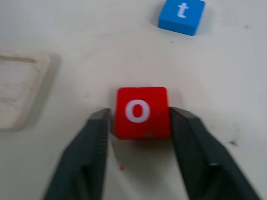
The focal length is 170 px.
Operator: Checking: how far is the wooden tray at [19, 89] from my camera right now, in centimetres? No need to be exact. Just the number.
Robot: 12
Operator: What's the camera depth reading for point [174, 19], in centimetres? No need to be exact. Just the number.
Robot: 13
Operator: Camera distance of point [139, 188], in centimetres? No need to be exact. Just the number.
Robot: 9
Operator: Depth estimate for point [234, 134], please. Measure in centimetres. No need to be exact. Just the number.
Robot: 11
